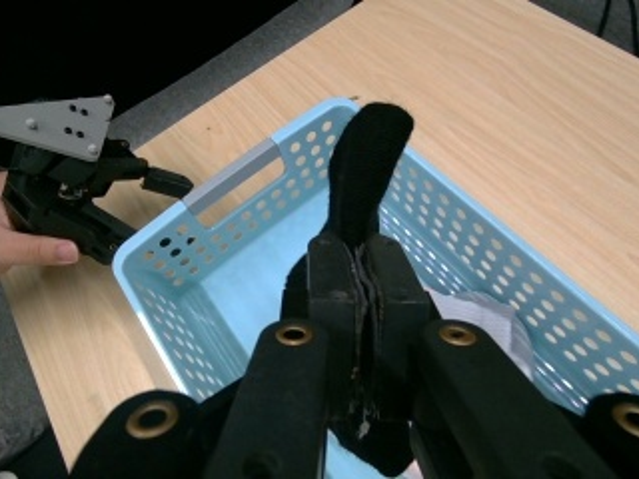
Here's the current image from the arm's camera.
Input: Could you estimate how far the spot at <470, 274> is from the camera in m?
Output: Roughly 0.322 m
Input: How much further from the lens than the spot at <386, 378> is the spot at <294, 104> in m?
Output: Roughly 0.358 m
Input: Which is closest to the camera between the spot at <62, 322> and the spot at <528, 40>?
Output: The spot at <62, 322>
Input: Give me the depth of the spot at <218, 168>. Answer in m.
Output: Roughly 0.422 m
Input: How far off is the spot at <218, 168> from the spot at <528, 40> in m?
Output: Roughly 0.328 m
